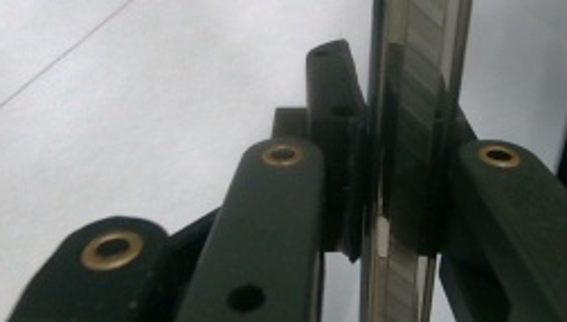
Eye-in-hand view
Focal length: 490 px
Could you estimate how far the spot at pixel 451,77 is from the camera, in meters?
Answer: 0.08m
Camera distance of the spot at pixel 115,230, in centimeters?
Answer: 7cm
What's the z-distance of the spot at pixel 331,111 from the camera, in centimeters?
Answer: 9cm
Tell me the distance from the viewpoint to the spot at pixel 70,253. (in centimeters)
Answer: 7cm
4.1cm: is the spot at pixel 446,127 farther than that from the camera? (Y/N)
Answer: Y
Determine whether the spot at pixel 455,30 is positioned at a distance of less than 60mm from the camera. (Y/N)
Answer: N
